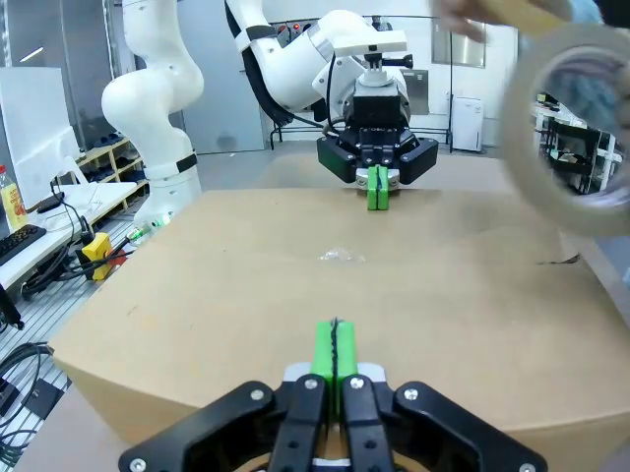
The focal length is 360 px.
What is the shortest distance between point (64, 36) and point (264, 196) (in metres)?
3.243

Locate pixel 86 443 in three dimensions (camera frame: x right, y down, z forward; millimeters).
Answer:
(-189, 164, 210)

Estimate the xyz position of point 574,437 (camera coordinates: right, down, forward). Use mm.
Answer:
(122, 90, 114)

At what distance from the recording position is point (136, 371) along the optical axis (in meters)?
0.158

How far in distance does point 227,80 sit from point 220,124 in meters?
0.527

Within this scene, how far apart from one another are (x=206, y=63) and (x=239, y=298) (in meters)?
3.906

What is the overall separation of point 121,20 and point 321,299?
3974 millimetres

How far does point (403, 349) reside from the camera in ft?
0.500

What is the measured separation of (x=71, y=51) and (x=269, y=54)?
9.998ft

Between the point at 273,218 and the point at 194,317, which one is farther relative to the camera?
the point at 273,218

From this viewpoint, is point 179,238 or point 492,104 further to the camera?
point 492,104

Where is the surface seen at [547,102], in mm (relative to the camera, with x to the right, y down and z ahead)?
(2180, -1335, 2590)

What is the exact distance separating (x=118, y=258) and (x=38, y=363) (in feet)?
1.032

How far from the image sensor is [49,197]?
0.937 m

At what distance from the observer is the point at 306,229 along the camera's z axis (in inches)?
10.80

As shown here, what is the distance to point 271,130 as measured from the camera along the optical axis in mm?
3989

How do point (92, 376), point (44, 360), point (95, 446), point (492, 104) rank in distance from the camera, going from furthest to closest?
point (492, 104), point (44, 360), point (95, 446), point (92, 376)

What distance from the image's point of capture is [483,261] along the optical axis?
218mm

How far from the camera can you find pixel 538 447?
120mm

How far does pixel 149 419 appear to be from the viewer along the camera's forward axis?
166 mm

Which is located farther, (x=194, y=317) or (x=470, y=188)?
(x=470, y=188)

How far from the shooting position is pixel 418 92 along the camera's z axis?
11.388 feet

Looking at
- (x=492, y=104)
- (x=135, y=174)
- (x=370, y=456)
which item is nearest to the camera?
(x=370, y=456)
